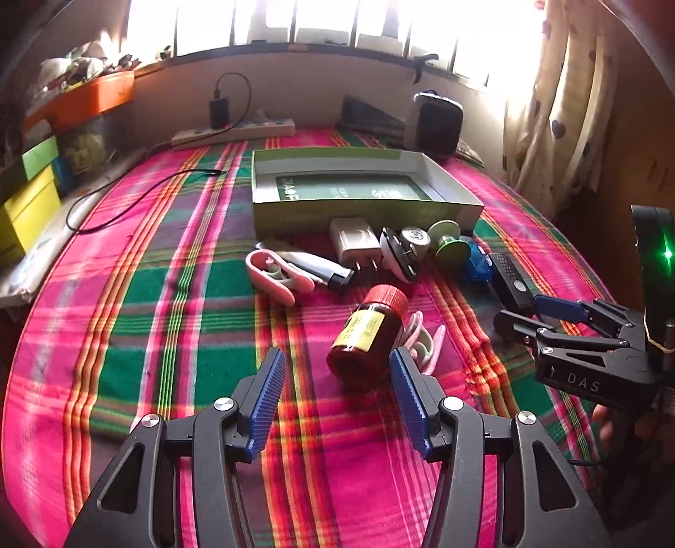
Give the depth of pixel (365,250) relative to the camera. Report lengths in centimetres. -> ~19 cm
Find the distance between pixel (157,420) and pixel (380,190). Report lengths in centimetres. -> ~31 cm
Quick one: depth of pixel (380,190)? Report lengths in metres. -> ~0.30 m
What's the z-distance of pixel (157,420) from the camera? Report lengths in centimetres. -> ~6 cm
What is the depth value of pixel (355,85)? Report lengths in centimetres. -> ~48 cm
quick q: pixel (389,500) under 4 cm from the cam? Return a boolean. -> False
